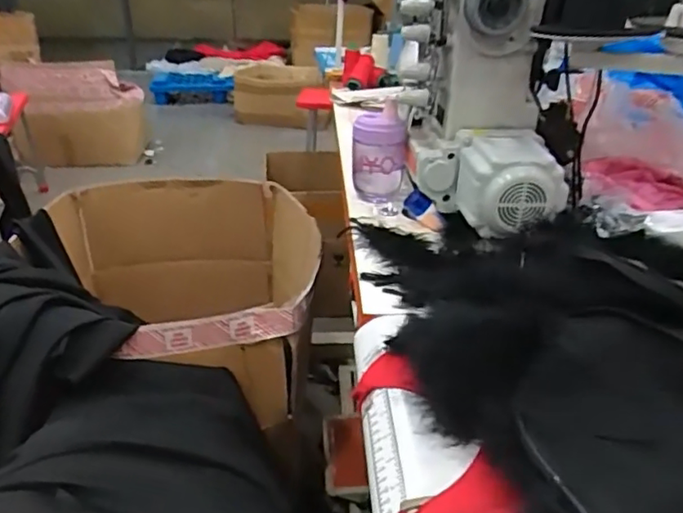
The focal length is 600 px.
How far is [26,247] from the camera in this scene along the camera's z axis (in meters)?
1.22

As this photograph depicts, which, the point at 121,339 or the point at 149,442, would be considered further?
the point at 121,339

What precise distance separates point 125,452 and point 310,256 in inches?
32.28

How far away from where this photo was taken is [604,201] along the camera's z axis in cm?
82.0

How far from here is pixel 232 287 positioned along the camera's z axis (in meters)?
1.62

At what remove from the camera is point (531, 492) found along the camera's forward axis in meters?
0.39

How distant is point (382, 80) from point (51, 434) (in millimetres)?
1186

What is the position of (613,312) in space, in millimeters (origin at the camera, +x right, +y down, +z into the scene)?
(232, 47, 518)

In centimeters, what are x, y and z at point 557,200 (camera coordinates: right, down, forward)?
(26.1, -6.7, 73.0)

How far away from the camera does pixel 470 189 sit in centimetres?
73.5

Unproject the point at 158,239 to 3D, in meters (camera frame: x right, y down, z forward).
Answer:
(-0.477, -0.045, 1.547)

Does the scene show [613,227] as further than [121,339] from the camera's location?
No

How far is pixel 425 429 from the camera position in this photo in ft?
1.56

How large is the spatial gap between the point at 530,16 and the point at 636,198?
0.30m

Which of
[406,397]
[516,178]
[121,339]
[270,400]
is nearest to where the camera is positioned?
[406,397]

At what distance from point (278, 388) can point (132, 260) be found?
728mm

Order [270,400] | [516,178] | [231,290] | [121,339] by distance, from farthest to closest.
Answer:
[231,290]
[270,400]
[121,339]
[516,178]

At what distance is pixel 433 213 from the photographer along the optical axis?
0.82 meters

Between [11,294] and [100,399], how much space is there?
251 mm

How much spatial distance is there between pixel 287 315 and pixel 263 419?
19.3 centimetres

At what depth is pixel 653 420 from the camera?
445 mm

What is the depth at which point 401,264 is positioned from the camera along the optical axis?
0.72m

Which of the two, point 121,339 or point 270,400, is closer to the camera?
point 121,339
